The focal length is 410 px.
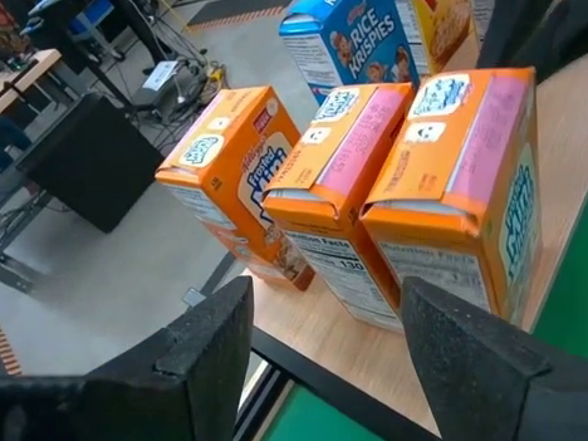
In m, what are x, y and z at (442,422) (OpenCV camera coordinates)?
(0.031, 0.042, 0.083)

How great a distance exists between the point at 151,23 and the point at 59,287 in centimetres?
225.7

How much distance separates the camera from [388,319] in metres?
0.21

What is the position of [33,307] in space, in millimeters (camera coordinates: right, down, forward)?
(-1492, 496, 2296)

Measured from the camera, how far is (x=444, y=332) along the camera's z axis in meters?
0.08

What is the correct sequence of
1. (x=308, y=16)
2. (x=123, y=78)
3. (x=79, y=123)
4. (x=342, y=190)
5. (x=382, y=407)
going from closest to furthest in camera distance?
(x=342, y=190) < (x=382, y=407) < (x=308, y=16) < (x=79, y=123) < (x=123, y=78)

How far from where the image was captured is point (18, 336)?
2192 mm

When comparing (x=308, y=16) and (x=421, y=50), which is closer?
(x=308, y=16)

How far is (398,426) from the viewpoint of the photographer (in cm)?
18.0

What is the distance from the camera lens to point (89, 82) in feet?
11.36

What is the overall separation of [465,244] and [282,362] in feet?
0.43

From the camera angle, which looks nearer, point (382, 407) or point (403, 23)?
point (382, 407)

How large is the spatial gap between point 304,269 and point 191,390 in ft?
0.72

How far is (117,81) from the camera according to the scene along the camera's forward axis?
3617 millimetres

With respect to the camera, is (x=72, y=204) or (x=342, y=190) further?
(x=72, y=204)

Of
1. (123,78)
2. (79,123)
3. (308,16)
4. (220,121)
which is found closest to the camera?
(220,121)

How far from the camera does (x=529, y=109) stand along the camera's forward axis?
0.478ft

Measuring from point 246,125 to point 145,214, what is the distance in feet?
7.40

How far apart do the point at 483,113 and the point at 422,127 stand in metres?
0.02

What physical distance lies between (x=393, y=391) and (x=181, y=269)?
1.78 m

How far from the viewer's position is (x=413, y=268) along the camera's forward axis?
0.15m

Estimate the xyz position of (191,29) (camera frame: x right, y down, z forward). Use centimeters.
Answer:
(-96.5, -179.8, 381.1)

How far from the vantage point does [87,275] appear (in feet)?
7.31
